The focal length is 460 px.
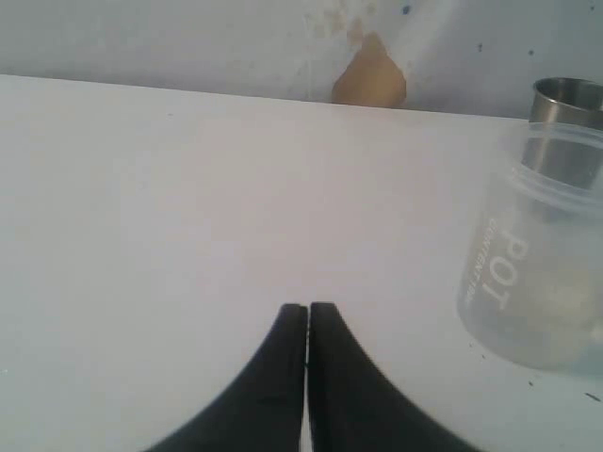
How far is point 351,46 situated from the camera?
680 millimetres

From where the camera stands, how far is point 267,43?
0.684 m

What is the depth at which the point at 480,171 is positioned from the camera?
545 mm

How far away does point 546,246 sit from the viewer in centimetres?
26.3

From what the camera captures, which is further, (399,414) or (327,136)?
(327,136)

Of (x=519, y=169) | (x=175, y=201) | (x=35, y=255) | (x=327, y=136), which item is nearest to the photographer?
(x=519, y=169)

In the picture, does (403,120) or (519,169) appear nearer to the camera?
(519,169)

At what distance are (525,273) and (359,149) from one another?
12.72 inches

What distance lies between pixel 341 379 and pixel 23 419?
25.5 cm

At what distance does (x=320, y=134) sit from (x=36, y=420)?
44.3cm

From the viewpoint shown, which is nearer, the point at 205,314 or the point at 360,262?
the point at 205,314

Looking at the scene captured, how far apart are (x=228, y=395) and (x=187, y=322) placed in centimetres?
26.4

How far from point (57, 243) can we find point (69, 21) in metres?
0.443

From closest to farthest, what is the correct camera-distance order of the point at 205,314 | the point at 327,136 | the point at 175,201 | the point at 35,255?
the point at 205,314 < the point at 35,255 < the point at 175,201 < the point at 327,136

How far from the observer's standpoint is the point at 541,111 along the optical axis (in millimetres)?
417

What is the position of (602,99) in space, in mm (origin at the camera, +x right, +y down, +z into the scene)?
(288, -101, 447)

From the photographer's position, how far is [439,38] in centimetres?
66.6

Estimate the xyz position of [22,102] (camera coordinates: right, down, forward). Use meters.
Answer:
(-0.374, -0.139, 0.631)

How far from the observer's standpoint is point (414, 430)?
65 mm

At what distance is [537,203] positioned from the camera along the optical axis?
0.836 feet

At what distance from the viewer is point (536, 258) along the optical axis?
27.0 cm

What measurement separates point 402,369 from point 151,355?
16.2 cm

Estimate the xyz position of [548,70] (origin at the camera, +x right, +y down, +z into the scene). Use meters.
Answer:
(0.362, -0.197, 0.681)
